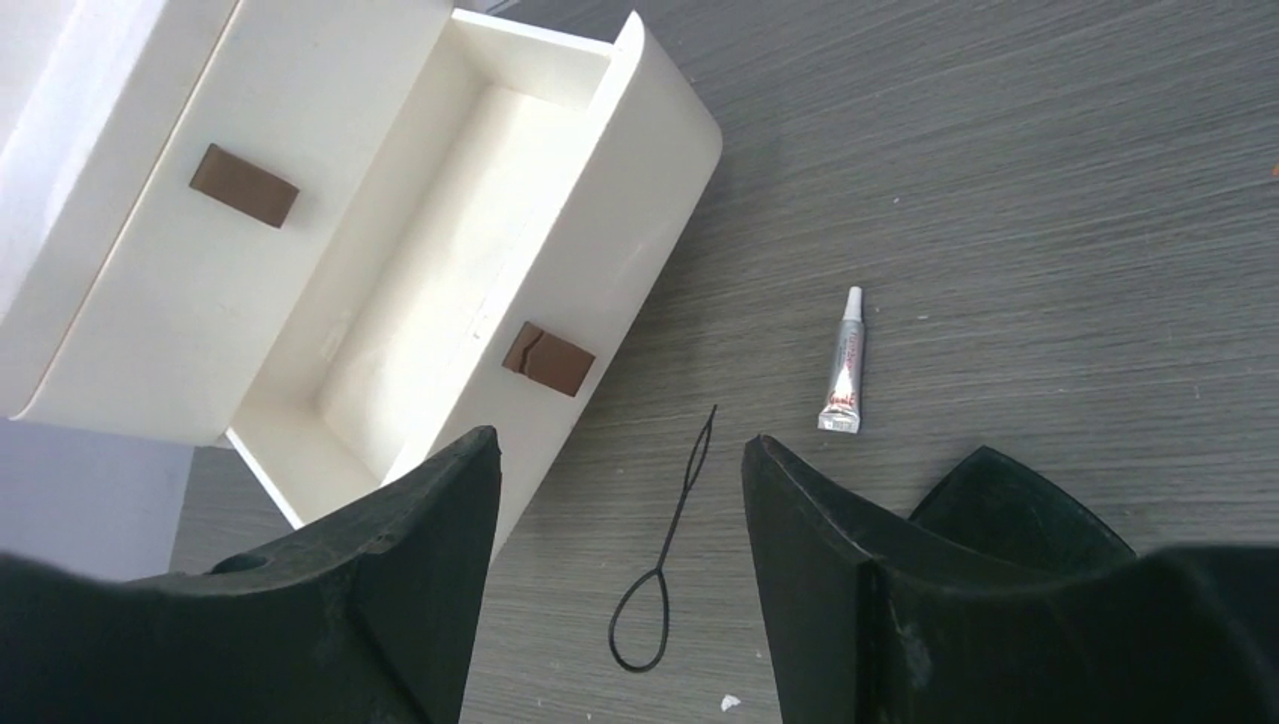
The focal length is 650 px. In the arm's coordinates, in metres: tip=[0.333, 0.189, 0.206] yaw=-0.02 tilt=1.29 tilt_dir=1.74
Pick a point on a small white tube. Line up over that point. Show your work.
Small white tube: at (840, 414)
Going straight down, the gripper lands at: (850, 531)
Gap right in the image ~ 0.004 m
Gap up in the image ~ 0.054 m
Image right, in the arm's axes = (cos(yaw), sin(yaw)) = (cos(-0.02), sin(-0.02)) = (1.000, -0.020)
Image up, in the arm's axes = (-sin(yaw), cos(yaw)) = (0.020, 1.000)
Move = gap right * image right + gap up * image up = 0.004 * (1.000, -0.020) + 0.054 * (0.020, 1.000) = (0.005, 0.054) m
New position = tip + move = (0.333, 0.189) + (0.005, 0.054) = (0.338, 0.243) m
Distance to move = sqrt(0.005**2 + 0.054**2) = 0.054 m
Lined up already (within 0.02 m)? 0.054 >= 0.02, so no
